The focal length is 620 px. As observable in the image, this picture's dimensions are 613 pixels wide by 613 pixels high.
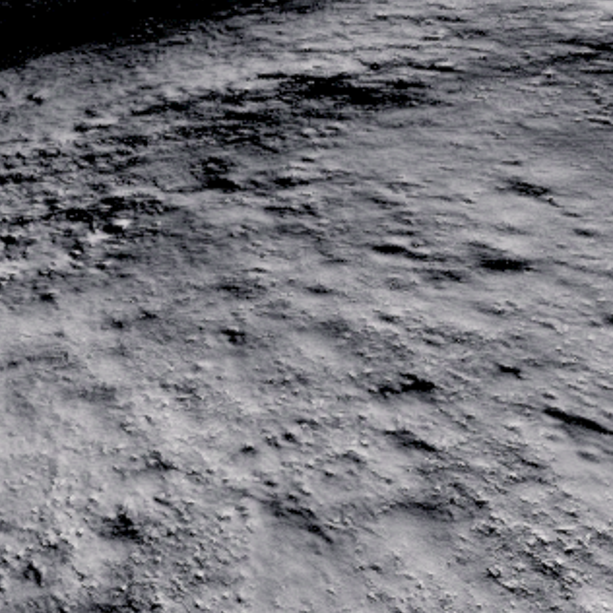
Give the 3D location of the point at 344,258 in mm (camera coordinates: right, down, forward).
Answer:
(760, -1074, 13343)

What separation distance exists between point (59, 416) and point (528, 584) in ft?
25.1

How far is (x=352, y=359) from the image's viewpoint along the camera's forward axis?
423 inches

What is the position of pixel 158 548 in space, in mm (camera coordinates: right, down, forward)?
(-1980, 3109, 8398)

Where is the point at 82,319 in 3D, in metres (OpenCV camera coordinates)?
(-4.94, 0.24, 13.35)

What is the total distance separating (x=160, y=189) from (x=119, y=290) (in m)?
5.40

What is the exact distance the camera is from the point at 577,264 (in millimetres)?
11805

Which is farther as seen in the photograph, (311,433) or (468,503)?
(311,433)

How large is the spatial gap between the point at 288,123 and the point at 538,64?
8.22 meters

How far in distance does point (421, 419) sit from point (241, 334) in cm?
391

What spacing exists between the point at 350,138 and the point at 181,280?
7.54 m

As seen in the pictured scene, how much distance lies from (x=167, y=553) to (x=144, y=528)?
0.57m

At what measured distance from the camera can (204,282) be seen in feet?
44.6

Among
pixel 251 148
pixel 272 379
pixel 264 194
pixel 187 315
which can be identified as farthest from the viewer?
pixel 251 148

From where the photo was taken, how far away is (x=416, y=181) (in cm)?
1551

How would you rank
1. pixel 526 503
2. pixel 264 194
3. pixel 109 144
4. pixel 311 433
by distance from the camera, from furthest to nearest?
1. pixel 109 144
2. pixel 264 194
3. pixel 311 433
4. pixel 526 503

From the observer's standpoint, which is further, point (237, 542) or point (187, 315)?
point (187, 315)

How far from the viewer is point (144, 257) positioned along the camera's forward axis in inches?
595

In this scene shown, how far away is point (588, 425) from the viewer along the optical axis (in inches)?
353

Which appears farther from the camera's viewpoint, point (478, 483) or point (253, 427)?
point (253, 427)

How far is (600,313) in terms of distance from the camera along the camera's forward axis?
421 inches

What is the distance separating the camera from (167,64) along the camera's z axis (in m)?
29.8

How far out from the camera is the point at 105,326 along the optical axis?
42.4ft
